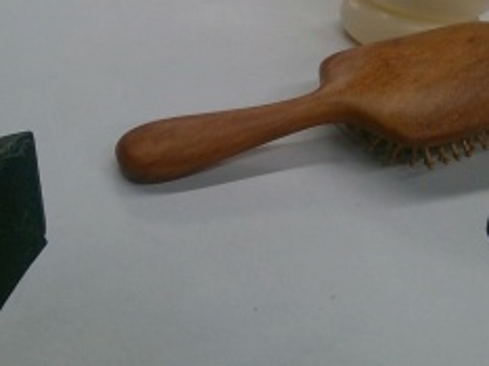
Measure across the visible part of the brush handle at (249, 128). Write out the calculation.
Physical size ≈ 10.2 cm
Endpoints: (120, 161), (337, 107)
Size in pixels = √((337 - 120)² + (161 - 107)²) = 224 px
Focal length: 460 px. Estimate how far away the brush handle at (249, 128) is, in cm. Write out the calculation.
Depth = focal length × physical size / size in pixels = 460 × 10.2 / 224 = 20.9 cm
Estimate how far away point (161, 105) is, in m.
0.251
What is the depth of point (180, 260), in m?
0.171
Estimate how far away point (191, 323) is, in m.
0.151
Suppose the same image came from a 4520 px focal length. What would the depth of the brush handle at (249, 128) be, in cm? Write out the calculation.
Depth = focal length × physical size / size in pixels = 4520 × 10.2 / 224 = 205.8 cm
